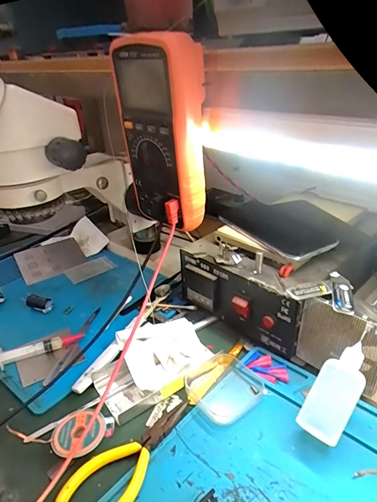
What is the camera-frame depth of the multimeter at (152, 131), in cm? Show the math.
Edge pixels: (167, 30), (183, 230)
Real span parallel to the image plane: about 19.7 cm
Span in pixels = sqrt((183 - 167)^2 + (230 - 30)^2) = 201 px
Focal length: about 360 px
Distance from the camera = focal length * real span / span in pixels = 360 * 19.7 / 201 = 35.3 cm
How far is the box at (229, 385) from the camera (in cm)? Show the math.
Edge pixels: (190, 368), (243, 415)
Real span parallel to the image plane: about 7.1 cm
Span in pixels = sqrt((243 - 190)^2 + (415 - 368)^2) = 71 px
Distance from the camera = focal length * real span / span in pixels = 360 * 7.1 / 71 = 36.0 cm
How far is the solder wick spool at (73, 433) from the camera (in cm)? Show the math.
Edge pixels: (52, 434), (104, 434)
Real span parallel to the image plane: about 4.6 cm
Span in pixels = 104 - 52 = 52 px
Distance from the camera = focal length * real span / span in pixels = 360 * 4.6 / 52 = 31.8 cm
